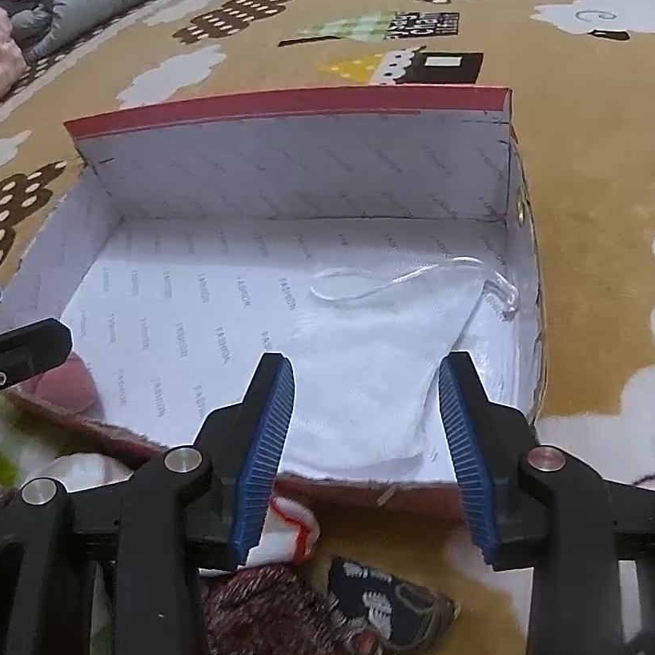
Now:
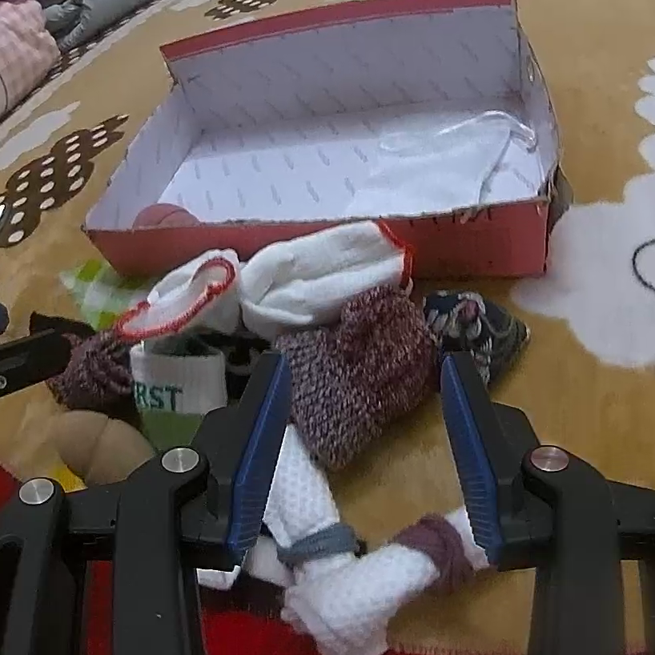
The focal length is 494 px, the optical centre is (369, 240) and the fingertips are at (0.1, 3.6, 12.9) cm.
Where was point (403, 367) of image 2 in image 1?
out of view
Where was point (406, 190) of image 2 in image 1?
[337, 366]
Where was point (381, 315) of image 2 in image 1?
[259, 617]
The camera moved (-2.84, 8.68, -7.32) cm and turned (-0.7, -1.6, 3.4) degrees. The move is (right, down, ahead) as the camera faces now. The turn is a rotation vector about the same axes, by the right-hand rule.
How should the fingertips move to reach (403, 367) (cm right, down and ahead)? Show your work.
Match in image 1: out of view, so can't triangulate
Depth ≈ 18.4 cm
Right of the camera ≈ 1.3 cm
Down from the camera ≈ 4.9 cm
Offset = (right, down, depth) - fingertips = (1.3, 4.9, 18.4) - (0.1, 3.6, 12.9) = (1.2, 1.3, 5.5) cm
Is that point where the fingertips would close? no
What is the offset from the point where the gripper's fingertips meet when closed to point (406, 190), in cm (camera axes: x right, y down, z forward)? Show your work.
Match in image 1: (337, 366)
Lens distortion: small
Corrected for the turn = (337, 366) rotated by (0.7, 1.6, -3.4) degrees = (358, 361)
Shift in y = 361 - 190 = 171 px
Pixels from centre = 361 - 240 = 121 px
Depth = (focal length · move down - pixels from centre · move ahead) / shift = (494 · 8.68 - 121 · (-7.32)) / 171 = (4287.92 - (-885.72)) / 171 = 5173.64 / 171 = 30.3 cm
Right of the camera = (x - centre x) · depth / focal length = (406 - 369) · 30.3 / 494 = 2.3 cm
Down from the camera = (y - centre y) · depth / focal length = (190 - 240) · 30.3 / 494 = -3.1 cm
Offset = (right, down, depth) - fingertips = (2.3, -3.1, 30.3) - (0.1, 3.6, 12.9) = (2.2, -6.7, 17.4) cm
Is that point where the fingertips would close? no
